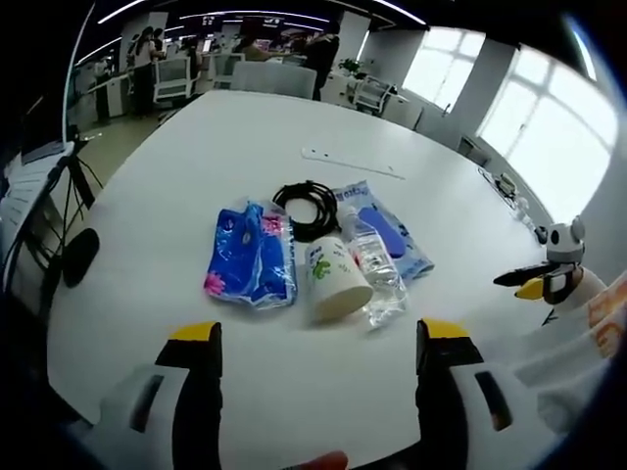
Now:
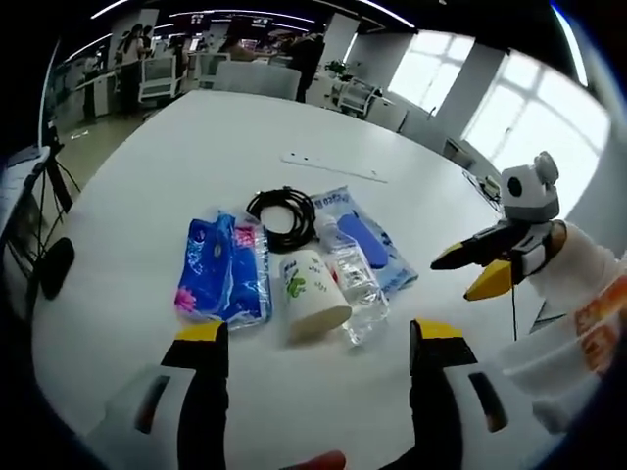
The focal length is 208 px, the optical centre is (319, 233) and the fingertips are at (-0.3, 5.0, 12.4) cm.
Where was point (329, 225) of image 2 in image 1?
[350, 215]
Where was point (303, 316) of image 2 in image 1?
[327, 297]
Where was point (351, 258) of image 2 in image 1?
[371, 245]
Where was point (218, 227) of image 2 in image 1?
[248, 216]
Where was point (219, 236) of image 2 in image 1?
[249, 224]
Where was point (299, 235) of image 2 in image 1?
[322, 225]
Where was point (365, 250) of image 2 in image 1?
[385, 239]
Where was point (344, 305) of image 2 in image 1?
[366, 286]
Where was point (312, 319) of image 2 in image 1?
[335, 300]
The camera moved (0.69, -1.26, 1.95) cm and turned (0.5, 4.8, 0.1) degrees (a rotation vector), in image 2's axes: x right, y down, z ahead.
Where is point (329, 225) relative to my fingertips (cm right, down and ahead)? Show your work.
Same point in image 1: (350, 215)
Lens distortion: small
Without the rotation = (350, 215) rotated by (-0.5, -4.8, -0.1) degrees = (332, 217)
Shift in y = 217 - 225 = -8 px, too small to triangulate
Depth by eye ≈ 30.7 cm
Right of the camera = (x - centre x) · depth / focal length = (329 - 319) · 30.7 / 208 = 1.5 cm
Down from the camera = (y - centre y) · depth / focal length = (225 - 233) · 30.7 / 208 = -1.2 cm
From the fingertips = (right, down, depth) - fingertips = (1.5, -1.2, 30.7) - (-0.3, 5.0, 12.4) = (1.8, -6.2, 18.3) cm
Between the fingers? no
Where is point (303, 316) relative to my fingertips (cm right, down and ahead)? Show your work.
Same point in image 1: (327, 297)
Lens distortion: too large to triangulate
Depth by eye ≈ 17.7 cm
Right of the camera ≈ -1.5 cm
Down from the camera ≈ 7.6 cm
From the fingertips = (right, down, depth) - fingertips = (-1.5, 7.6, 17.7) - (-0.3, 5.0, 12.4) = (-1.2, 2.6, 5.3) cm
Between the fingers? no
